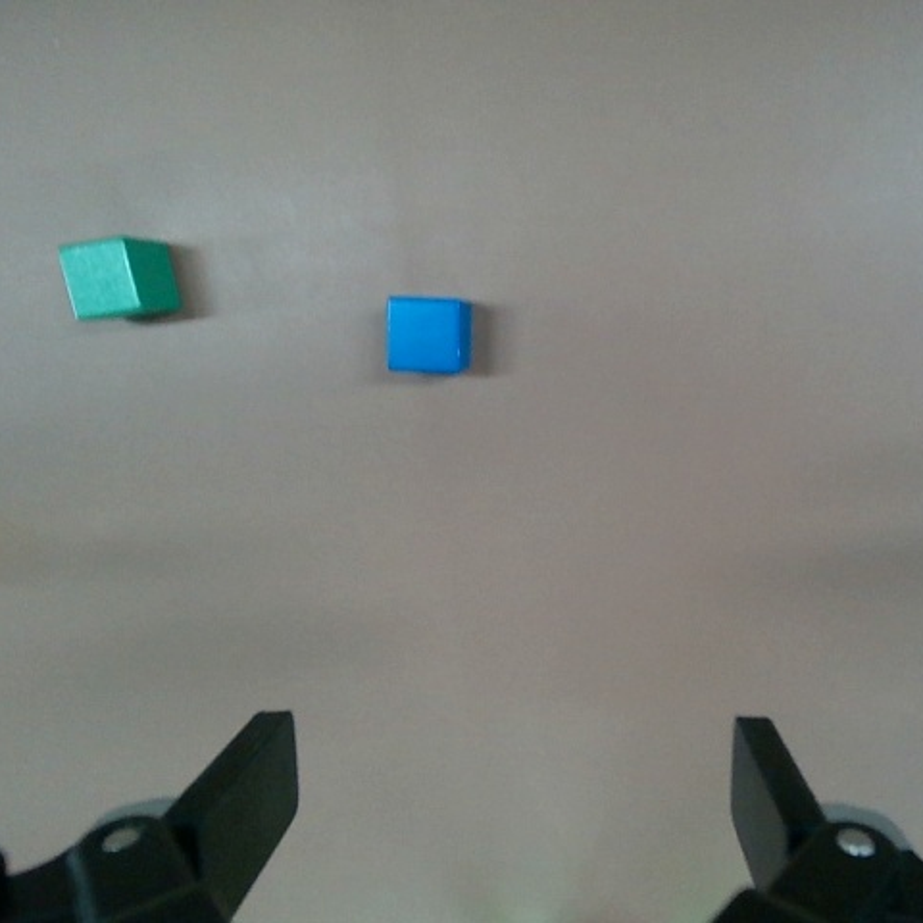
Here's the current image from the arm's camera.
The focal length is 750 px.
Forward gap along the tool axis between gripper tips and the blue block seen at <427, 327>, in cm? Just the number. 34.7
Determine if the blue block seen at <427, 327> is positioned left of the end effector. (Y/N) Y
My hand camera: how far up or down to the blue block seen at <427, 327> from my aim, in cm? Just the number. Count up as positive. 11.1
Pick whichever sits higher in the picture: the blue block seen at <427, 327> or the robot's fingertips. the blue block seen at <427, 327>
